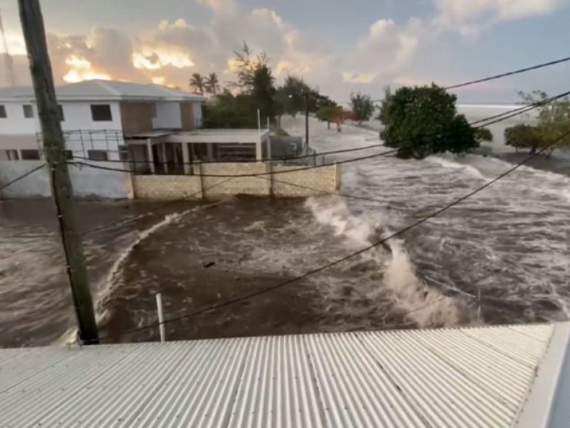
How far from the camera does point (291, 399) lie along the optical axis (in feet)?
11.4

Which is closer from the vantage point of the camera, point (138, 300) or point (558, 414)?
point (558, 414)

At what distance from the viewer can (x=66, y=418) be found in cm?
335

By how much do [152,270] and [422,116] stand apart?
27.1 metres

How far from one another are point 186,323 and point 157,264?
4.53 metres

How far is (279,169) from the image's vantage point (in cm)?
2196

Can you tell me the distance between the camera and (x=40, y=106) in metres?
5.98

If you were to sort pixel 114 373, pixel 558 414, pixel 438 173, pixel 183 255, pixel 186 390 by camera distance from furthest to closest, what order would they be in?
pixel 438 173
pixel 183 255
pixel 114 373
pixel 186 390
pixel 558 414

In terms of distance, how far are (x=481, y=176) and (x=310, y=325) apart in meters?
24.9

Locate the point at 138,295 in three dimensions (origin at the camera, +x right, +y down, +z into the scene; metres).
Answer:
(-4.60, 2.55, 11.85)

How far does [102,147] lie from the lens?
23.1 m

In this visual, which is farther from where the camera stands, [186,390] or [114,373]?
[114,373]

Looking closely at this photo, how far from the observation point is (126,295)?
1184 centimetres

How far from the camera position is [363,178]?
28788mm

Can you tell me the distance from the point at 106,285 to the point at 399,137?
28.0 metres

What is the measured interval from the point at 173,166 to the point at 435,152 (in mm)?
25950

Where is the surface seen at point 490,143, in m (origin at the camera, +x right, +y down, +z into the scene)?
(28.49, -9.79, 50.64)

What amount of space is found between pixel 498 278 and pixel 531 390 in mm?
10440

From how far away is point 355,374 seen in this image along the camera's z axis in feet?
13.4

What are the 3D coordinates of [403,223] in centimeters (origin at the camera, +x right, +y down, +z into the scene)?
(581, 47, 1801)

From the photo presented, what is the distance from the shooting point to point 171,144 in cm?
2743

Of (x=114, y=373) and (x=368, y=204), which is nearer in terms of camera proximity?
(x=114, y=373)

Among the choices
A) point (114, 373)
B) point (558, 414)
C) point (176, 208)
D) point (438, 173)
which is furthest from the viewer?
point (438, 173)
